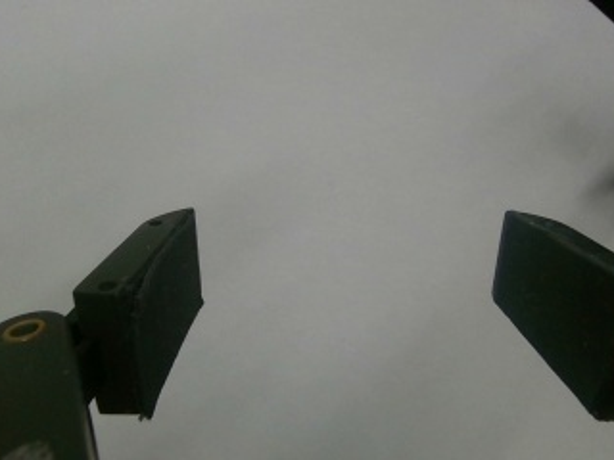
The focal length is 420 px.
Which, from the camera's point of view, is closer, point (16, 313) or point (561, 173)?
point (16, 313)

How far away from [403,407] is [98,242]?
154 mm

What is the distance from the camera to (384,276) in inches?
8.46

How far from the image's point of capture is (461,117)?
0.285 m

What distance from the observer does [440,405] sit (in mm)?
196

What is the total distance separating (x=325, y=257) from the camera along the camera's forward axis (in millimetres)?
209

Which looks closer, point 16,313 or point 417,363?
point 16,313

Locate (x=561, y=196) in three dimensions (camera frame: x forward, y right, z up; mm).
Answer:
(285, 175, 23)

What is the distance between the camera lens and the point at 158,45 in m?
0.228

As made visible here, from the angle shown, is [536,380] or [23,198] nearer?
[23,198]

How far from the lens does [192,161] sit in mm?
207

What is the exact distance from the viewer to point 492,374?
0.212 meters

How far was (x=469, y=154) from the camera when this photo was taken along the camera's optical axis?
0.894 ft

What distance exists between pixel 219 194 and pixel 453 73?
0.202m

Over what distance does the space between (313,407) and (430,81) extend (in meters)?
0.227

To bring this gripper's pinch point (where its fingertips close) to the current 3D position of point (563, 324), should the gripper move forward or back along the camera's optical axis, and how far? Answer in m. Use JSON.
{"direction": "back", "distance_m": 0.030}

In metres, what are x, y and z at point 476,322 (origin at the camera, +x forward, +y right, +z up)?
(0.221, 0.090, -0.049)

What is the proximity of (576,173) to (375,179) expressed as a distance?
0.553 ft

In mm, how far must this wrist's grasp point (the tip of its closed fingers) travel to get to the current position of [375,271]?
108

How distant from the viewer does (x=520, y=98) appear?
0.315 m

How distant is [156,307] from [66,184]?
13.8 cm

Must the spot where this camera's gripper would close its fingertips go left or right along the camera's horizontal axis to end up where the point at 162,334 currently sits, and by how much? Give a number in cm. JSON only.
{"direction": "left", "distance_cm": 3.7}

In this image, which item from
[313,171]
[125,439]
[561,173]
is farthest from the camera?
[561,173]

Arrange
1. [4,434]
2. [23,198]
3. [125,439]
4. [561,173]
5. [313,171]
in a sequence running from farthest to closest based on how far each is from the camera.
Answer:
[561,173], [313,171], [23,198], [125,439], [4,434]

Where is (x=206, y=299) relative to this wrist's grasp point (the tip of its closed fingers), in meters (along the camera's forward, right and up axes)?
(0.071, -0.054, -0.029)

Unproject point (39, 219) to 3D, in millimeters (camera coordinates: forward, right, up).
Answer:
(174, -113, 4)

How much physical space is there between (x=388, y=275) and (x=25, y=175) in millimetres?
175
